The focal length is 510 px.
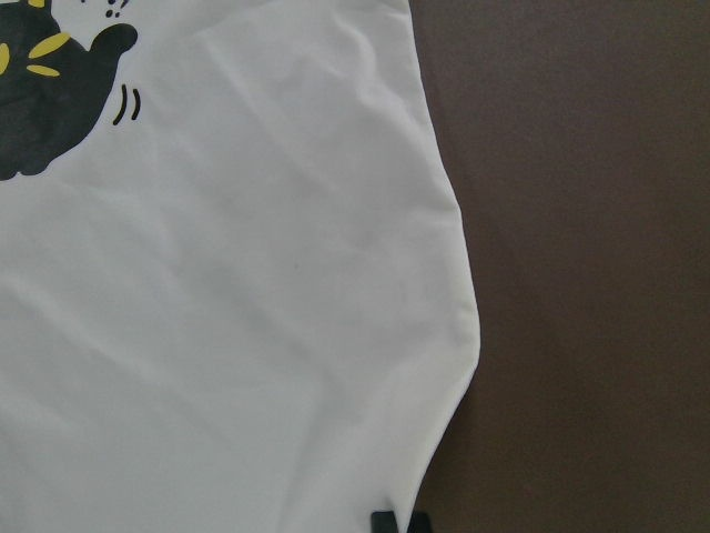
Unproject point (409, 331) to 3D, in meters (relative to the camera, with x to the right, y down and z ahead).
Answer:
(0.023, 0.029, 0.224)

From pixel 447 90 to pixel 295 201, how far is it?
9.0 cm

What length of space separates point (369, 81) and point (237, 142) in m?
0.07

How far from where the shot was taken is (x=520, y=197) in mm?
229

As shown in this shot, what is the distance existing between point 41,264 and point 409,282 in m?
0.20

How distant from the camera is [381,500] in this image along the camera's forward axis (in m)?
0.20

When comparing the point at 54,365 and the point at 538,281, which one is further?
the point at 54,365

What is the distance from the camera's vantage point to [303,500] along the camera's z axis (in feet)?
0.71

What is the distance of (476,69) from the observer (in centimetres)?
24.2

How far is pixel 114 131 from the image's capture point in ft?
0.92

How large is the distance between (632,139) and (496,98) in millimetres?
61

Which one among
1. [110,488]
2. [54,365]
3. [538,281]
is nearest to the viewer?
[538,281]

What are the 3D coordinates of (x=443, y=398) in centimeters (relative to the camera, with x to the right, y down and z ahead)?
(3.6, 5.5, 21.1)

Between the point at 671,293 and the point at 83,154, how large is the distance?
297mm

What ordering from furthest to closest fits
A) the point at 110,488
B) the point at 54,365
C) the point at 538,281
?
the point at 54,365, the point at 110,488, the point at 538,281

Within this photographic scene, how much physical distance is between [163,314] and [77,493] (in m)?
0.09

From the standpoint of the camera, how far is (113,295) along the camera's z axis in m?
0.27

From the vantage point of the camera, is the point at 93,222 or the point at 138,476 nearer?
the point at 138,476

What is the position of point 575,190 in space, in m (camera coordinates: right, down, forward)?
(0.095, -0.032, 0.224)

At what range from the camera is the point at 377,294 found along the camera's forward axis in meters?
0.23

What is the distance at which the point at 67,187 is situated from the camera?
28.1cm

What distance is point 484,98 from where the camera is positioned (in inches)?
9.41

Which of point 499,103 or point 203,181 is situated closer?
point 499,103
